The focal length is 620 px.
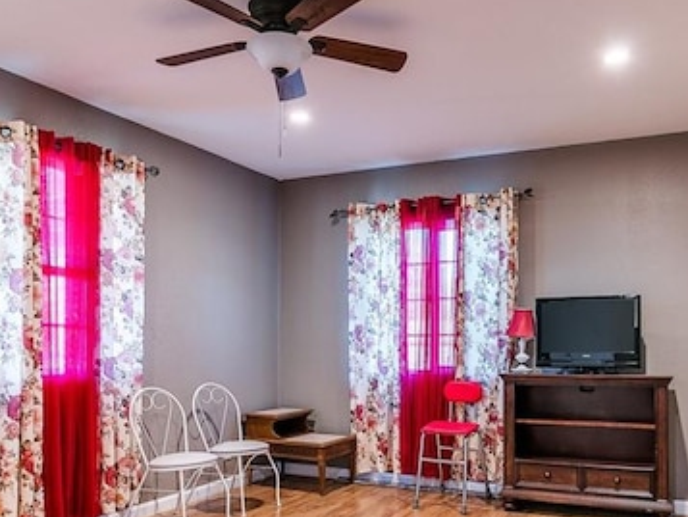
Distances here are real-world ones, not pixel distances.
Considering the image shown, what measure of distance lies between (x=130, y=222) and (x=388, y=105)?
1.80 meters

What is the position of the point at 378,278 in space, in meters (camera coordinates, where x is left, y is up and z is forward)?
(-0.30, -0.18, 5.13)

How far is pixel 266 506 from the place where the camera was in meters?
4.38

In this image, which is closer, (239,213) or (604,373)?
(604,373)

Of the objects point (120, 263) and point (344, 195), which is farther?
point (344, 195)

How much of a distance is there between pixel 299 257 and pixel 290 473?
190 centimetres

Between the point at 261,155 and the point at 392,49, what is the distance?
2.28 metres

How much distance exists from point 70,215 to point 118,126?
2.55ft

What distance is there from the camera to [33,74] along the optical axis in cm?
366

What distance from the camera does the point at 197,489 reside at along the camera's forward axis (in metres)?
4.55

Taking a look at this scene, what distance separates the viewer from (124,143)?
14.2 feet

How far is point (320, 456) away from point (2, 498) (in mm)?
2133

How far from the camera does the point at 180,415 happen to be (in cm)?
448

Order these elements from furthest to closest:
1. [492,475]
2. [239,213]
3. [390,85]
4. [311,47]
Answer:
[239,213] > [492,475] > [390,85] > [311,47]

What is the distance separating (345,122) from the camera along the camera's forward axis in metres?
4.22

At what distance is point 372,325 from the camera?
202 inches

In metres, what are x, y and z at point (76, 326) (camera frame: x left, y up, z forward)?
(1.55, -0.41, 3.78)

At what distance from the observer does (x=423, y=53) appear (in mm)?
3220

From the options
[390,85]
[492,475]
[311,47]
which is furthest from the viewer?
[492,475]

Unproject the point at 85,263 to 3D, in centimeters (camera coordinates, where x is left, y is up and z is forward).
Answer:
(151, -5, 387)

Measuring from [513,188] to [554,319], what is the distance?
1085 millimetres

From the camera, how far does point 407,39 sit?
3088 millimetres

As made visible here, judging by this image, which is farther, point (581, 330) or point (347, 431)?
point (347, 431)
